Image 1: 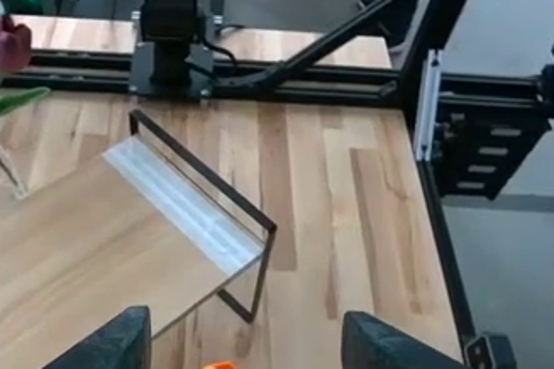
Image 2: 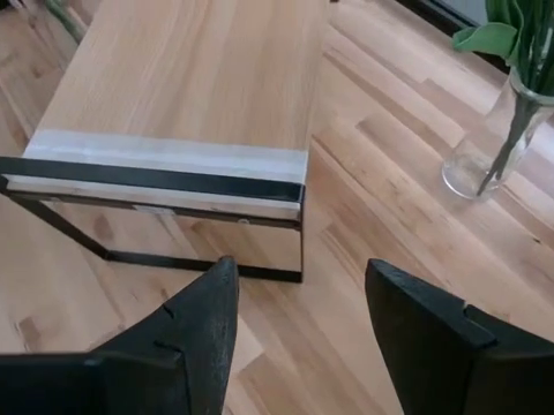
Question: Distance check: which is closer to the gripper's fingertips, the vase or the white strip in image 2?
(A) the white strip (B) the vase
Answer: A

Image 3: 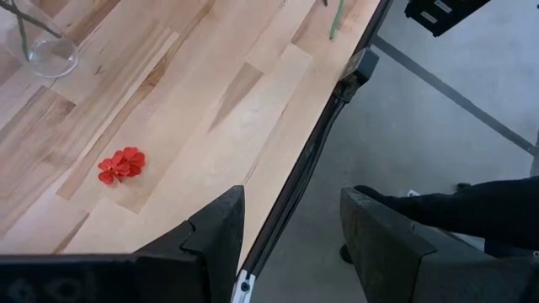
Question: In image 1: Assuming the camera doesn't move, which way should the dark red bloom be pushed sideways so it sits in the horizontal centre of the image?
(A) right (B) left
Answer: A

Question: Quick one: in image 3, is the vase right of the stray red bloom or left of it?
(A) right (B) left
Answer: B

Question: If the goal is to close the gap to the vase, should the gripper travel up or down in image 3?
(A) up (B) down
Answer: A

